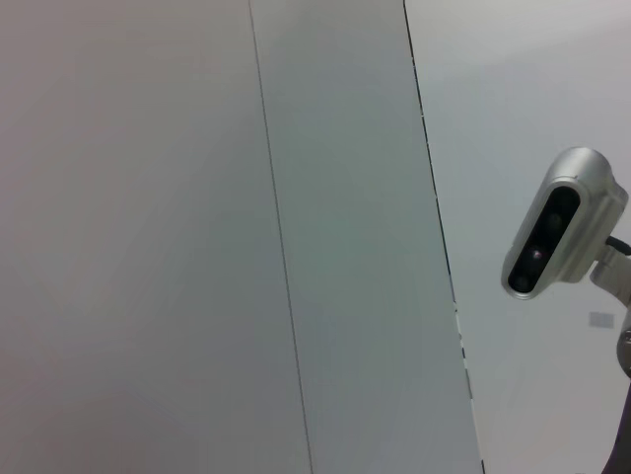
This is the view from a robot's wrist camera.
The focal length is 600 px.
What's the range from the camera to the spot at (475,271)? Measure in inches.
33.9 inches
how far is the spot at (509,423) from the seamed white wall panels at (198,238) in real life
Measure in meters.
0.550 meters
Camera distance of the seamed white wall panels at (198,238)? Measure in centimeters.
50.2 centimeters
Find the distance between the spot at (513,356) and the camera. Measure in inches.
32.7 inches
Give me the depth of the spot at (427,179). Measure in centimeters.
88.1 centimeters
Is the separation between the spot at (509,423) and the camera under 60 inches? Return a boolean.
True
